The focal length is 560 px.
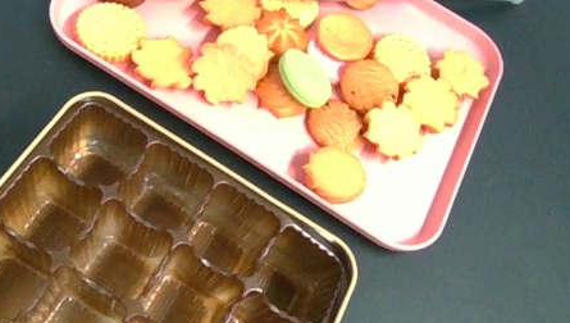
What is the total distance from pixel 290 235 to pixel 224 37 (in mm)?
154

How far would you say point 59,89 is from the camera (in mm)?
347

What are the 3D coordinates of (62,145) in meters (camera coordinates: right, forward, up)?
(-0.122, 0.292, 0.009)

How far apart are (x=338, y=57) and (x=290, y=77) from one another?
60 mm

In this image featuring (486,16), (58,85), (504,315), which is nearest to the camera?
(58,85)

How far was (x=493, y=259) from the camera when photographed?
1.311 feet

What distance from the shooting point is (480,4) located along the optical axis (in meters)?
0.51

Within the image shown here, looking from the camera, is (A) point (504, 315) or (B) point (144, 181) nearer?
(B) point (144, 181)

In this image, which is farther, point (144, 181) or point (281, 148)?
point (281, 148)

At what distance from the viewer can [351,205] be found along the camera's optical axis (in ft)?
1.24

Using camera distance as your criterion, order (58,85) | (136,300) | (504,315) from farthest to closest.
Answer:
1. (504,315)
2. (58,85)
3. (136,300)

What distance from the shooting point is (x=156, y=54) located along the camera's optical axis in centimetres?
36.6

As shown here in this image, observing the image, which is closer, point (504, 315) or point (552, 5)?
point (504, 315)

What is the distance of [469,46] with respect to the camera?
1.569 ft

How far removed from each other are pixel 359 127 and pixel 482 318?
14.6 centimetres

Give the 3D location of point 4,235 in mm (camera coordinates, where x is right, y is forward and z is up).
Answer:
(-141, 261, -37)

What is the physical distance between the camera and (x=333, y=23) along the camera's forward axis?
0.43m

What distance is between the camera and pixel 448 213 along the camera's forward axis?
15.31 inches

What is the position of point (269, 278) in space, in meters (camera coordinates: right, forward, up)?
(-0.010, 0.330, -0.069)

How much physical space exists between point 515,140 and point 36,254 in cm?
35.7

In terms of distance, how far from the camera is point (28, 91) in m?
0.34

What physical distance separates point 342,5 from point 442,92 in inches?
4.07

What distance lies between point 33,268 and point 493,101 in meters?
0.36
